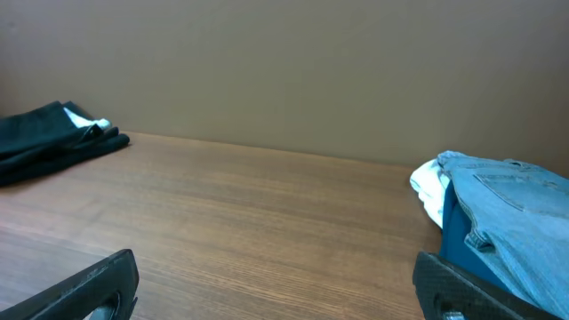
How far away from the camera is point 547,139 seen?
0.508 metres

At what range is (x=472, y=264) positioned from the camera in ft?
0.973

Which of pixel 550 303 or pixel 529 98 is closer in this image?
pixel 550 303

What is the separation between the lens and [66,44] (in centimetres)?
68.2

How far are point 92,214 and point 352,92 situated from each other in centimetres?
48.4

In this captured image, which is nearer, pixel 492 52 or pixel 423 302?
pixel 423 302

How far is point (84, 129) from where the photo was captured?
1.988ft

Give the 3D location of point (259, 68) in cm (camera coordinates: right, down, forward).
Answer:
(-4.6, -18.4, 58.3)

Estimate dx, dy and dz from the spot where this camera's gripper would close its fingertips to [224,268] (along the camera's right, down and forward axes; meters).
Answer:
(-0.067, 0.093, 0.241)

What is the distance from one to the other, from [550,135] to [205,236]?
1.989ft

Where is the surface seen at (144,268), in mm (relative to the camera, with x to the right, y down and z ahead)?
(-159, 127, 332)

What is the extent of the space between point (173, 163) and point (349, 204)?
13.83 inches

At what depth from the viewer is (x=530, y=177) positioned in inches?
17.79

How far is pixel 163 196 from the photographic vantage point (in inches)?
18.59

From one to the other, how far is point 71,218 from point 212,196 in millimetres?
199

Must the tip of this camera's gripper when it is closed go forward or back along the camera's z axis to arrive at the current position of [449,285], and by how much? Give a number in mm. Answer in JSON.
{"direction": "back", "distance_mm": 18}

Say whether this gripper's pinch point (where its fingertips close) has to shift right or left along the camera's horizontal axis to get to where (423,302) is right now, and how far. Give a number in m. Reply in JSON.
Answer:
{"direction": "right", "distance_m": 0.045}

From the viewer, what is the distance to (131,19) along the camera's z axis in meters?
0.608

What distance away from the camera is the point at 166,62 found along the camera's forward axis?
633mm

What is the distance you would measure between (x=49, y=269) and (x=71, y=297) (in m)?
0.353

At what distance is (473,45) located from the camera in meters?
0.475

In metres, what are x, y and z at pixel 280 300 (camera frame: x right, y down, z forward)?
(-0.001, 0.147, 0.298)

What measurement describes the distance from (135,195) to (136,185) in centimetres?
3.5

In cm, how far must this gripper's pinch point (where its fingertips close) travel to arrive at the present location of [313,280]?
25.2

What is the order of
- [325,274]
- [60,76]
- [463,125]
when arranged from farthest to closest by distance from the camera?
[60,76]
[463,125]
[325,274]

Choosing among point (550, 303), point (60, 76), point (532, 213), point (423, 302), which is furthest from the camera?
point (60, 76)

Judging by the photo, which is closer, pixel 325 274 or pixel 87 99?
pixel 325 274
